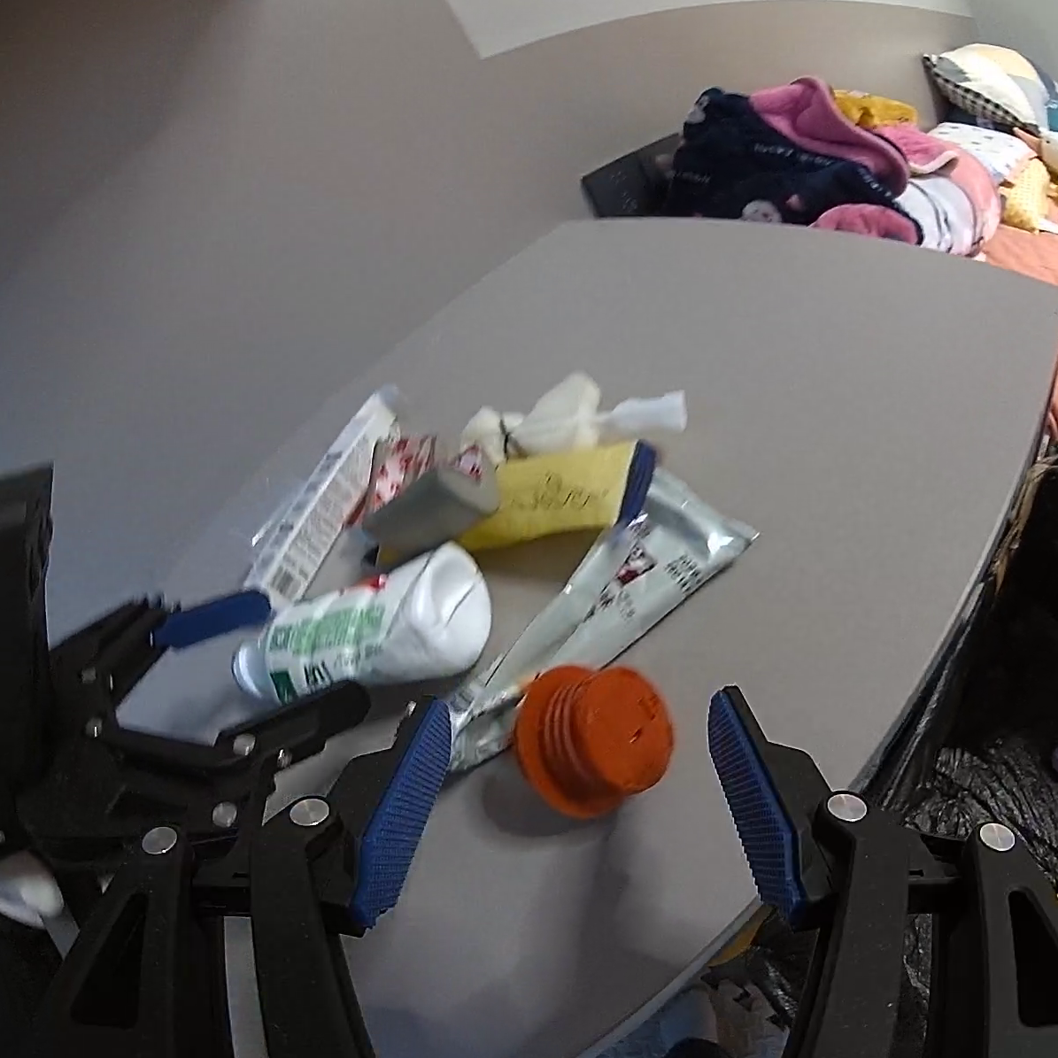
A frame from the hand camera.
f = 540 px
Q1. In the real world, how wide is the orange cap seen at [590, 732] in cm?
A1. 4.4 cm

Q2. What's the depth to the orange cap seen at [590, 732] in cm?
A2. 13.2 cm

